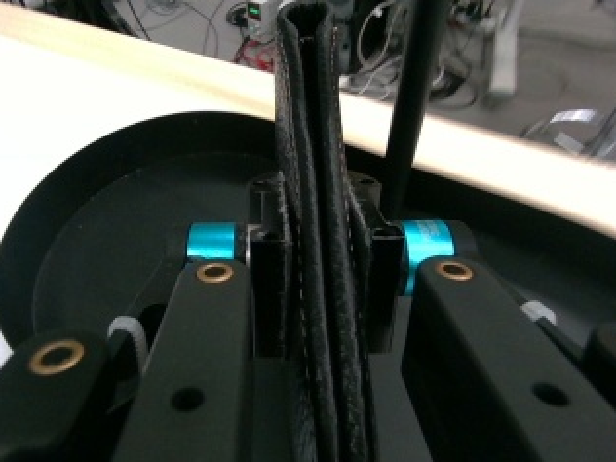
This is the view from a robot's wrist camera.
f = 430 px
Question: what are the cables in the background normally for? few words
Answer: Carrying power or data

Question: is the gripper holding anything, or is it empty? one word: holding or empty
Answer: Holding

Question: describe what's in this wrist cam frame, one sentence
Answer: A black gripper with teal cylindrical parts holds a flat, stitched black item upright over a round black tray on a light table, with cables on the floor behind.

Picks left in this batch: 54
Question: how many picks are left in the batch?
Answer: 54 picks

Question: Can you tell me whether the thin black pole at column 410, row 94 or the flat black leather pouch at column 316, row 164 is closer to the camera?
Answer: The flat black leather pouch

